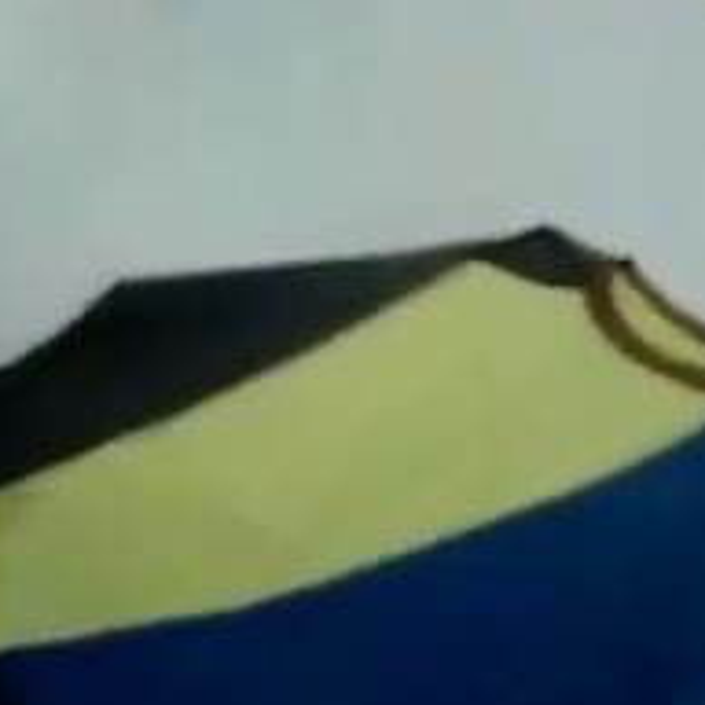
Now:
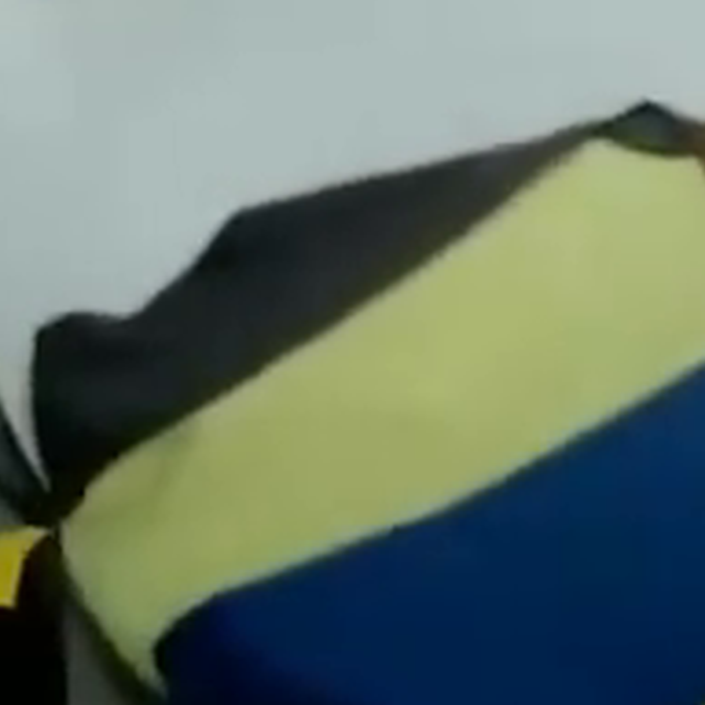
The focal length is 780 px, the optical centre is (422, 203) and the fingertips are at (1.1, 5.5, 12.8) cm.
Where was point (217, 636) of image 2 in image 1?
[12, 689]
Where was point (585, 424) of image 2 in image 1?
[401, 546]
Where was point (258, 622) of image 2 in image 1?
[48, 684]
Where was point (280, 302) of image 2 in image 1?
[140, 379]
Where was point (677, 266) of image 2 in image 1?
[530, 401]
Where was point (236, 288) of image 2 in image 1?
[102, 358]
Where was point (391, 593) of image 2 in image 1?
[175, 678]
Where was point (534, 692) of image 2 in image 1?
out of view
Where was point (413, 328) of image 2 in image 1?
[256, 425]
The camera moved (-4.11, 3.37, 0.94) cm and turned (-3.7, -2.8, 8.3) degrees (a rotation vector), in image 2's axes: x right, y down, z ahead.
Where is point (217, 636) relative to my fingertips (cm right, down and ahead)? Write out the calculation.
In image 1: (12, 689)
Lens distortion: too large to triangulate
Depth by eye ≈ 20.8 cm
Right of the camera ≈ -6.3 cm
Down from the camera ≈ 13.3 cm
From the fingertips = (right, down, depth) - fingertips = (-6.3, 13.3, 20.8) - (1.1, 5.5, 12.8) = (-7.4, 7.8, 8.0) cm
Would the fingertips close on that exact spot? no
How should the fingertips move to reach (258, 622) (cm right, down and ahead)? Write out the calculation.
In image 1: (48, 684)
Lens distortion: too large to triangulate
Depth by eye ≈ 21.2 cm
Right of the camera ≈ -5.1 cm
Down from the camera ≈ 12.9 cm
From the fingertips = (right, down, depth) - fingertips = (-5.1, 12.9, 21.2) - (1.1, 5.5, 12.8) = (-6.2, 7.4, 8.4) cm
Would the fingertips close on that exact spot? no
